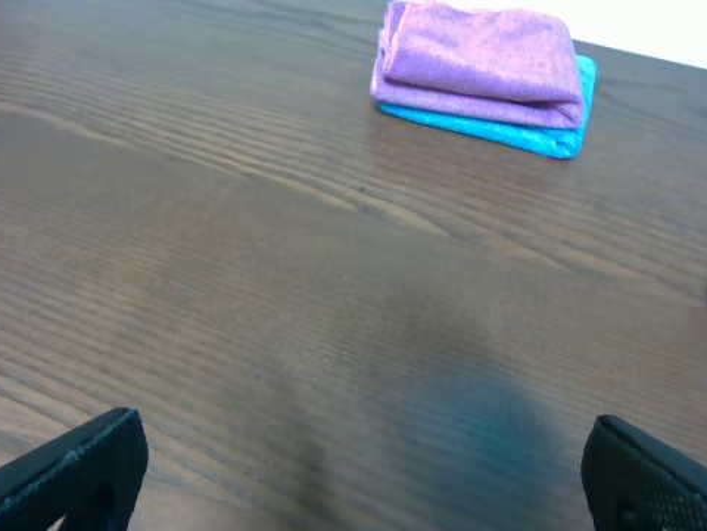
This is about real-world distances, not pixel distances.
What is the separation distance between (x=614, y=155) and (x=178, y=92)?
1.149ft

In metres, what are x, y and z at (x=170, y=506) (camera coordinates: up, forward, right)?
(-0.096, 0.190, -0.073)

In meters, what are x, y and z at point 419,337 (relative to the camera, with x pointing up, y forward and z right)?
(-0.037, 0.250, 0.034)

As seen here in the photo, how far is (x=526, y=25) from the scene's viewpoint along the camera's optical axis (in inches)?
14.42

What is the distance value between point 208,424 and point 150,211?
0.480 feet

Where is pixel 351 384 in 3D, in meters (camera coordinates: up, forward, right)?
(-0.057, 0.230, -0.001)

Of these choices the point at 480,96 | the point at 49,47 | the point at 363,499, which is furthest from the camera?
the point at 49,47

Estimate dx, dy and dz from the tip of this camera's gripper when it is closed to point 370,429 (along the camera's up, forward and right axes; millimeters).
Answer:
(-40, 121, 7)

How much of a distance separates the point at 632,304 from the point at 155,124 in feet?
1.127

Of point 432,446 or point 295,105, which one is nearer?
point 432,446

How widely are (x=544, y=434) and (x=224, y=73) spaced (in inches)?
14.40

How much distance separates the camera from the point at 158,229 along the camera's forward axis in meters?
0.287

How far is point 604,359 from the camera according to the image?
9.77 inches

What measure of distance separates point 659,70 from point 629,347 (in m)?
0.368

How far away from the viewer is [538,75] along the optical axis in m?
0.329

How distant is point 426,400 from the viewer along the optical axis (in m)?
0.227

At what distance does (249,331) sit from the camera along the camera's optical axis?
9.67 inches

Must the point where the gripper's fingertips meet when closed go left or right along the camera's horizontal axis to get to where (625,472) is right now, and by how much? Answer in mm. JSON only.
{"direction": "right", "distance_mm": 46}

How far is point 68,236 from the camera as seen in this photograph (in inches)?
10.97

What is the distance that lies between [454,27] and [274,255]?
0.767 feet

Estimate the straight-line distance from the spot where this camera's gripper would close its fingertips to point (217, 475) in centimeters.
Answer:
13.0

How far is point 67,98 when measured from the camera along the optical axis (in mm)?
370

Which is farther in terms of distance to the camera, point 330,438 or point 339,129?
point 339,129

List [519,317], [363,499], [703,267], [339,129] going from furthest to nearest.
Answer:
[339,129]
[703,267]
[519,317]
[363,499]

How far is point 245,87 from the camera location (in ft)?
1.296

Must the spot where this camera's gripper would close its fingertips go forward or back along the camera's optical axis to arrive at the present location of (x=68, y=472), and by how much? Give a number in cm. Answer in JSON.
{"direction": "back", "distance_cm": 2.2}

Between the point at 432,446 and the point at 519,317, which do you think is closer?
the point at 432,446
